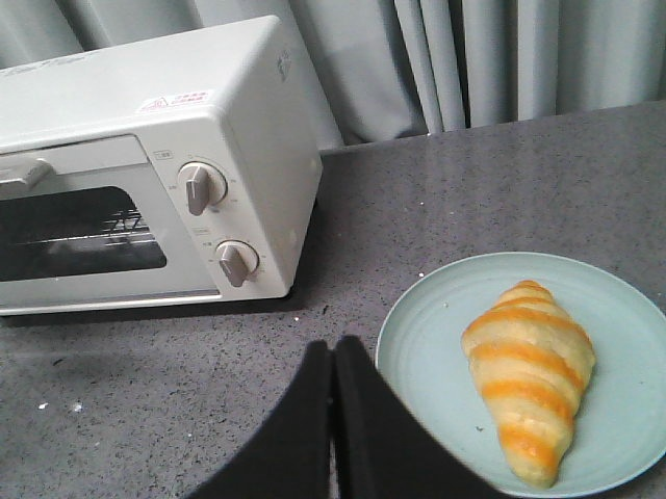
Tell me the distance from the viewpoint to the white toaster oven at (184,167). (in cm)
Roughly 36.8 centimetres
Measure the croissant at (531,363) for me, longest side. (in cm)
Roughly 11.3 centimetres
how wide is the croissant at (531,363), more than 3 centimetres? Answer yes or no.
Yes
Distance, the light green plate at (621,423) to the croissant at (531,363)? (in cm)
Roughly 6.8 centimetres
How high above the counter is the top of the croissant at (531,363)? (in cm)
Roughly 5.2 centimetres
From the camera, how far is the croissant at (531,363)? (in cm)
Roughly 32.2 centimetres
